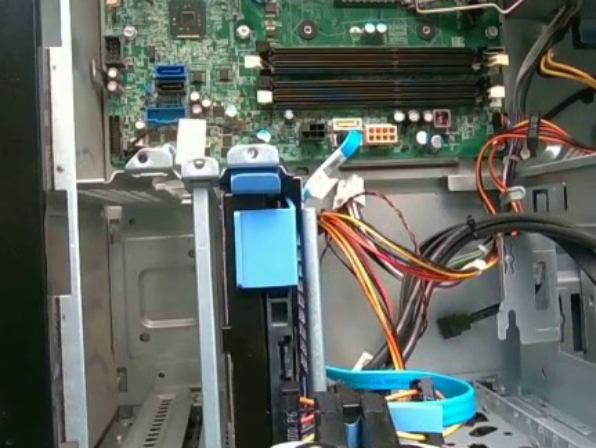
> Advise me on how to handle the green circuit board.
Hold it by the edges, avoiding static.
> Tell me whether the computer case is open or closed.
The case is open, with its insides exposed.
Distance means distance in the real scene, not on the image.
> How far from the spot at pixel [378, 133] is the spot at pixel [365, 147]?
Around 14 millimeters, point to point.
> How much distance lies between the spot at pixel [111, 44] and the point located at [270, 285], point to point?
I'd say 199 millimeters.
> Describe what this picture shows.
The inside of a desktop computer case, with a green motherboard at the top, a metal frame and blue-latched drive bay below, and bundles of coloured cables on the right.
